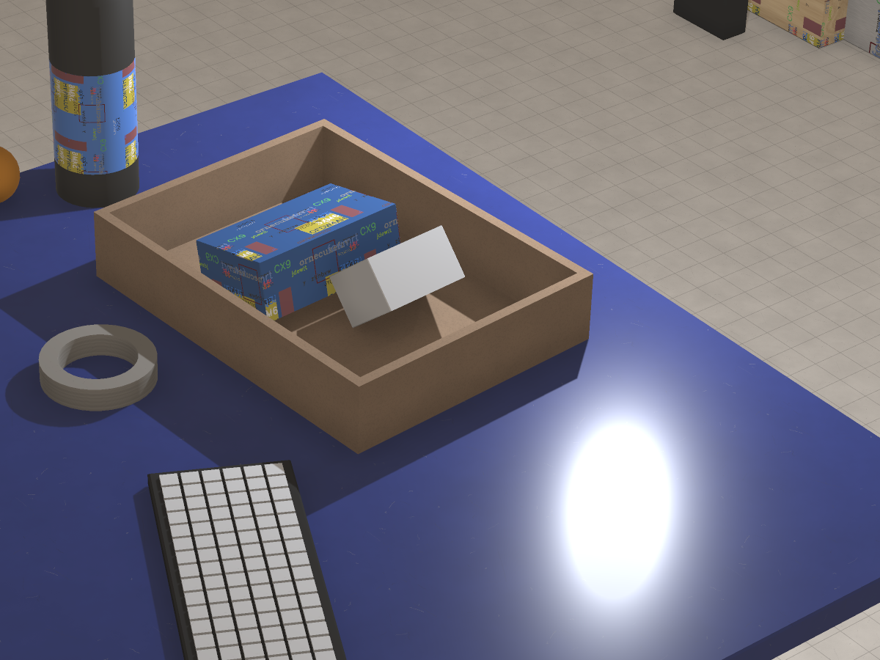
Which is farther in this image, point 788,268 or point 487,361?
point 788,268

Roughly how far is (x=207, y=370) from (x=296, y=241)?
0.16 metres

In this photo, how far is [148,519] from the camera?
2446mm

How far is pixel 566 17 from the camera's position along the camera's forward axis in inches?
196.81

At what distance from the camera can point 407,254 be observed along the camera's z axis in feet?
8.77

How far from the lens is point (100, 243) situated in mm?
2751

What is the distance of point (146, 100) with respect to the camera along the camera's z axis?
184.72 inches

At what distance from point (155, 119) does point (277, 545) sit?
2.33 m

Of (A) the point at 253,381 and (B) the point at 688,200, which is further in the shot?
(B) the point at 688,200

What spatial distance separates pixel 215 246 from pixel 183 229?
13.2cm

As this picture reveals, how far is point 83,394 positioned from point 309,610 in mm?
380

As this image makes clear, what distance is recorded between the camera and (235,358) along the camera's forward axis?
8.658ft

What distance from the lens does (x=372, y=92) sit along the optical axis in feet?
15.55

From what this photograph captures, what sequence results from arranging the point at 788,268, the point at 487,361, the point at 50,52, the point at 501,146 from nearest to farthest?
the point at 487,361 → the point at 50,52 → the point at 788,268 → the point at 501,146

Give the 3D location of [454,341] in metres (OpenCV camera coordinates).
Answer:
(0.013, 0.011, 2.565)

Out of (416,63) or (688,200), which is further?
(416,63)

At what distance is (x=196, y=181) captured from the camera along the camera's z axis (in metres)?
2.81

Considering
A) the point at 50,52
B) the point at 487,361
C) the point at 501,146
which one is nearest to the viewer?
the point at 487,361

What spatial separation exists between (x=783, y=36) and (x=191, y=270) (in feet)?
8.22

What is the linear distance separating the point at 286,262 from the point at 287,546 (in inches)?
14.82

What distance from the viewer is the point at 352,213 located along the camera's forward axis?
107.82 inches

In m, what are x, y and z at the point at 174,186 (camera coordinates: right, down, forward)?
(-0.267, -0.144, 2.787)

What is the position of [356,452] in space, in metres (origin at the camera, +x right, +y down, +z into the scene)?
(-0.077, 0.113, 2.539)
